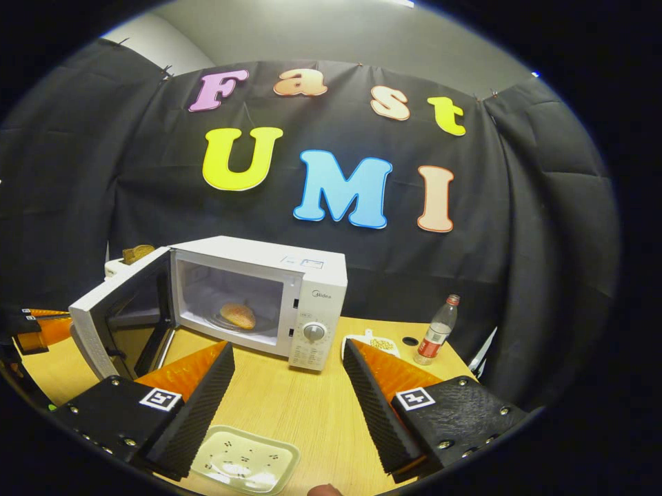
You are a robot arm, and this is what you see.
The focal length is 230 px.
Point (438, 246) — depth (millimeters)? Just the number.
796
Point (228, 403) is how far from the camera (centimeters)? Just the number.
24.7
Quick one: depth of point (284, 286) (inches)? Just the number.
15.0
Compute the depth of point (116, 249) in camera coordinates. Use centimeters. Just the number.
66.5
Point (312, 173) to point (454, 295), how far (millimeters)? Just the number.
652
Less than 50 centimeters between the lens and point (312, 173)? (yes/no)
No.
